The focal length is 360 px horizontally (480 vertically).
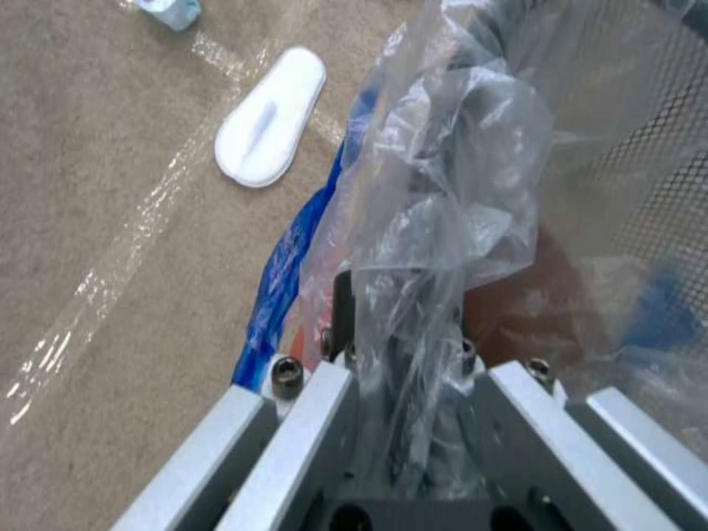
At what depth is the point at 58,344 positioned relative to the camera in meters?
0.384

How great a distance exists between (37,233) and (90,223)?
2.05 inches

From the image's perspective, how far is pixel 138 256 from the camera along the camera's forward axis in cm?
44.5

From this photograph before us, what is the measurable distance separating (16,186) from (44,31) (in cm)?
21.6

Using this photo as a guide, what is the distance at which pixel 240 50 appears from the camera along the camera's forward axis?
0.631 m

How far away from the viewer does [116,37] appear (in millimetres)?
564

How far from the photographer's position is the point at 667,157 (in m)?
0.169

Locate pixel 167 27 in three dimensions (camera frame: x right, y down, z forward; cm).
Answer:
(-31.8, -30.0, 60.1)

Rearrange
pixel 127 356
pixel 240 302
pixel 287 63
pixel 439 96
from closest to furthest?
pixel 439 96, pixel 127 356, pixel 240 302, pixel 287 63

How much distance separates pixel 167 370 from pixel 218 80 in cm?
36.9

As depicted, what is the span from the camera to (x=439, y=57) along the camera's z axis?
11.6 centimetres

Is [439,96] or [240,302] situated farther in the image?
[240,302]

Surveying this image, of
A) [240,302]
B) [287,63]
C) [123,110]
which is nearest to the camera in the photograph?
[240,302]

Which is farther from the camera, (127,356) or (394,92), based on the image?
(127,356)

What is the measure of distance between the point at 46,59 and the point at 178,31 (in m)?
0.188

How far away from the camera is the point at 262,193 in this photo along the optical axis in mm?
532

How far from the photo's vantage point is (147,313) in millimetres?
423

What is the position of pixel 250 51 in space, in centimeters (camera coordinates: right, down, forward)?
(-18.8, -28.4, 63.7)

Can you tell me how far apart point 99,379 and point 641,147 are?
0.482m

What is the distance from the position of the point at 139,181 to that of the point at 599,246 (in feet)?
1.703

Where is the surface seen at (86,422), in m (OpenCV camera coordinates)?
(-0.278, 0.121, 0.366)

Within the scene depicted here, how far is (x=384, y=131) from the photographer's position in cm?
11.6

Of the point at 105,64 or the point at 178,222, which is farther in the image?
the point at 105,64
